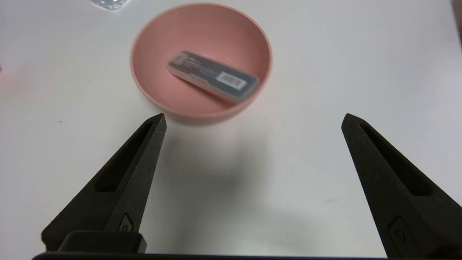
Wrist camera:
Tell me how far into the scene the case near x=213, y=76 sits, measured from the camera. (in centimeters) 25.8 centimeters
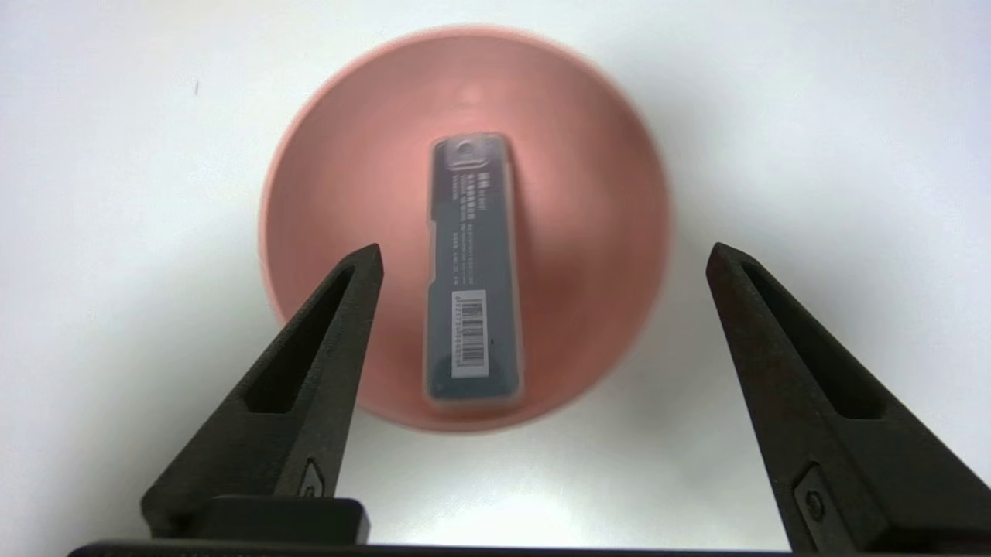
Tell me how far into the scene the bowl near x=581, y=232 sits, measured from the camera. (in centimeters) 23.8 centimeters
